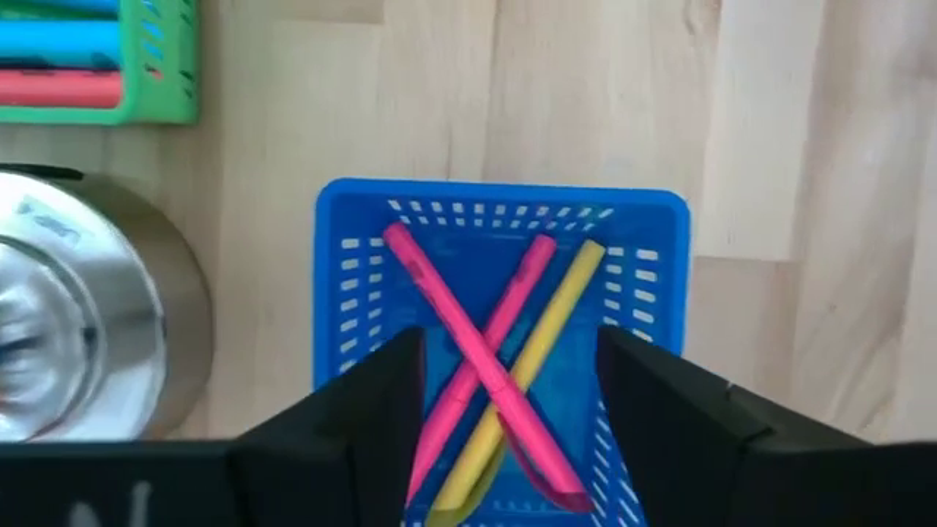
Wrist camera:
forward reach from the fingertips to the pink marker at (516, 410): 5.8 centimetres
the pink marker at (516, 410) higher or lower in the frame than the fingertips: lower
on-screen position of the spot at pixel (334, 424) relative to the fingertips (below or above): below
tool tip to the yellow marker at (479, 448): 9.9 centimetres
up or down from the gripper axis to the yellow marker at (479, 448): down
